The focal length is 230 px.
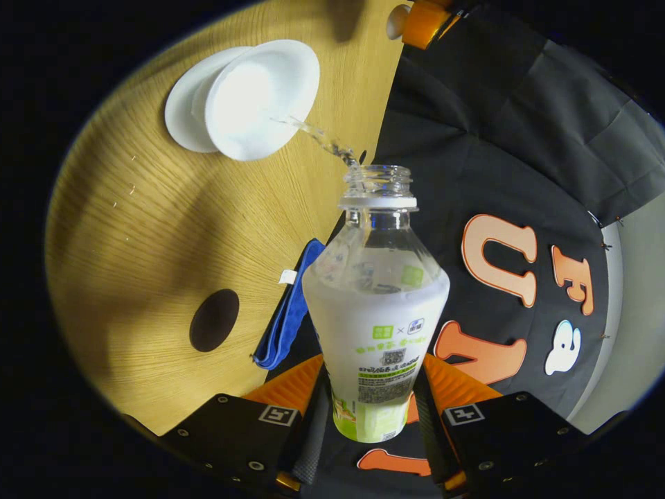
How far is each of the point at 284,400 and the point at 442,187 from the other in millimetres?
627

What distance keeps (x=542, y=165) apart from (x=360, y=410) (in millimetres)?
871

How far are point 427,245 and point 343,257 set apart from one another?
18.75 inches

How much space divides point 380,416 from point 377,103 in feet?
2.037

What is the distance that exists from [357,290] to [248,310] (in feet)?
0.869

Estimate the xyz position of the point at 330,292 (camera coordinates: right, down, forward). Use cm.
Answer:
(-0.1, 1.6, 7.2)

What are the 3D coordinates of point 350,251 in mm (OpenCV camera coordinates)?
(6, 1, 79)

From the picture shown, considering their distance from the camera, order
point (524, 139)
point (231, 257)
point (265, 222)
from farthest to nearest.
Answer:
1. point (524, 139)
2. point (265, 222)
3. point (231, 257)

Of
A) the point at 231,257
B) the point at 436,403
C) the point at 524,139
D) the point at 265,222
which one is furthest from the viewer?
the point at 524,139

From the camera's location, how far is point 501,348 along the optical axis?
372 mm

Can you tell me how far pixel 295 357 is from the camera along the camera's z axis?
0.453m

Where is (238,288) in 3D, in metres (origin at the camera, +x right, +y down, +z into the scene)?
(-0.115, 0.052, 0.247)

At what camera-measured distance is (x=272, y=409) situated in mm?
65

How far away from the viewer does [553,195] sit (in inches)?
16.81

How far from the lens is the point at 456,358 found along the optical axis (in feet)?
1.260

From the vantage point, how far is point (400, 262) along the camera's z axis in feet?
0.239

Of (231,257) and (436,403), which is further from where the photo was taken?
(231,257)

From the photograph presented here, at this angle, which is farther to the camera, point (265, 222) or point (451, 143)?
point (451, 143)

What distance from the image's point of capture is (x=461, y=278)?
1.492ft

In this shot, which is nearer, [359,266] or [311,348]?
[359,266]

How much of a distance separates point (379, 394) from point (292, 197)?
0.917 ft

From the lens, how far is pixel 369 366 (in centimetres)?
7.6

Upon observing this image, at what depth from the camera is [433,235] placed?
506 millimetres
